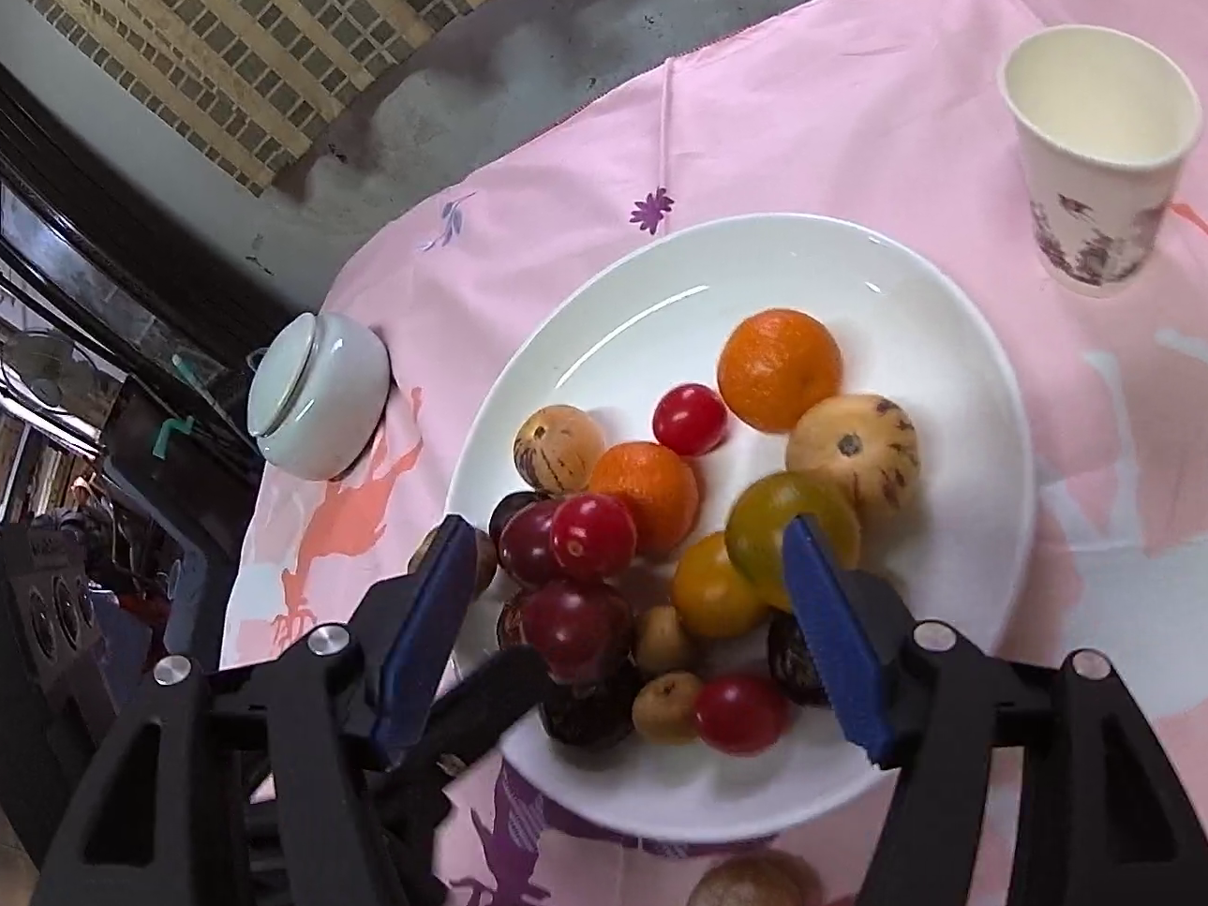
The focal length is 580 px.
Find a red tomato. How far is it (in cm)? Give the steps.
Pixel: (689, 423)
Endpoints: (659, 403), (723, 435)
Size in the image = √((723 - 659)² + (435 - 403)²) = 72 px
True size ≈ 2.9 cm
Depth = focal length × true size / size in the image = 580 × 2.9 / 72 = 23.4 cm
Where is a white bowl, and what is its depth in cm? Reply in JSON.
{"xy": [320, 389], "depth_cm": 38.1}
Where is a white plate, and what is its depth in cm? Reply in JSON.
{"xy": [652, 321], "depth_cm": 28.3}
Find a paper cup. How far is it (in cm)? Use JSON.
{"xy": [1090, 173], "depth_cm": 12.0}
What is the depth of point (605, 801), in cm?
16.6
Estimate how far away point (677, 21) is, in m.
0.77
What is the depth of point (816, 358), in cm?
19.5
